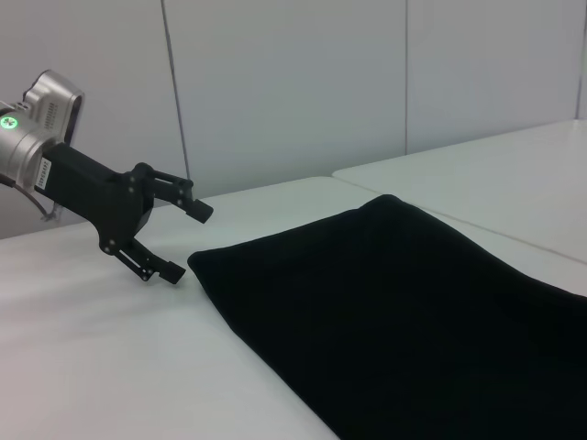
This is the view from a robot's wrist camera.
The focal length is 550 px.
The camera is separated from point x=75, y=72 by 71.8 cm.
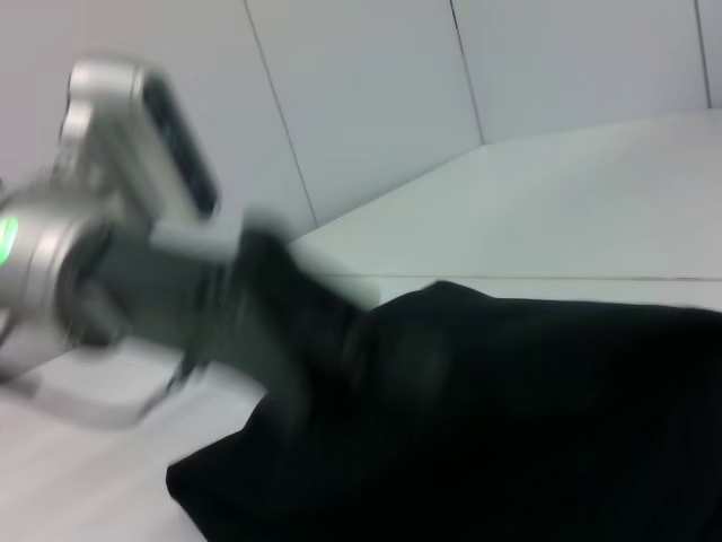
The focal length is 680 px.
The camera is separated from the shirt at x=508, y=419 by 35.7 cm.
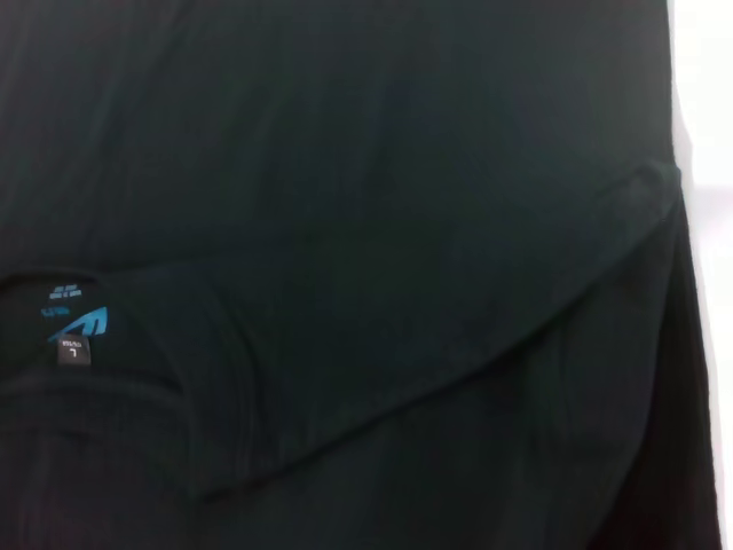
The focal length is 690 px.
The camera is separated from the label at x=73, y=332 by 32.8 cm.
